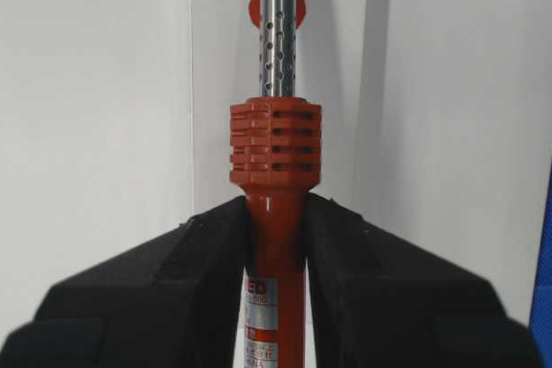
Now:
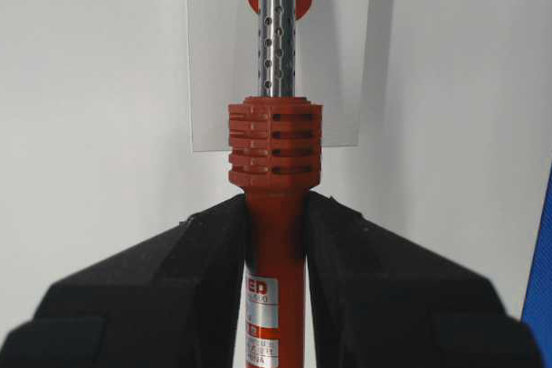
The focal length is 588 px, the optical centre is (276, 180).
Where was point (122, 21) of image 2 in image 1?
[135, 189]
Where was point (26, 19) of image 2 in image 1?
[49, 189]
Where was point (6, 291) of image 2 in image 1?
out of view
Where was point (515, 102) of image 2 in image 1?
[496, 252]
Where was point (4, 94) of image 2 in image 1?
[26, 253]
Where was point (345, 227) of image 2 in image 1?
on the gripper
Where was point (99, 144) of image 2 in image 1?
hidden
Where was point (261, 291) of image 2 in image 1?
moved
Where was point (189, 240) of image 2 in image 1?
on the gripper
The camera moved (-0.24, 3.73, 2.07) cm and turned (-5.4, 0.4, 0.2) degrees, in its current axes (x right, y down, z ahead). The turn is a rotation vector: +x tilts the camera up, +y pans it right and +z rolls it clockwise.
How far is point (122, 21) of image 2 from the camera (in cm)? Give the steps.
In image 1: (135, 189)
Lens distortion: small
Corrected for the turn = (135, 189) rotated by (5.4, -0.4, -0.2) degrees = (130, 134)
Disparity in y = 134 - 21 = 113 px
Pixels from centre = 134 - 180 = -46 px
Depth = (focal length * move down - pixels from centre * move ahead) / disparity = (588 * 3.73 - (-46) * 2.07) / 113 = (2193.24 - (-95.22)) / 113 = 2288.46 / 113 = 20.3 cm
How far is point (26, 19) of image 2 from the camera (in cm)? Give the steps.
In image 1: (49, 189)
Lens distortion: small
Corrected for the turn = (49, 189) rotated by (5.4, -0.4, -0.2) degrees = (44, 134)
Disparity in y = 134 - 19 = 115 px
Pixels from centre = 134 - 180 = -46 px
Depth = (focal length * move down - pixels from centre * move ahead) / disparity = (588 * 3.73 - (-46) * 2.07) / 115 = (2193.24 - (-95.22)) / 115 = 2288.46 / 115 = 19.9 cm
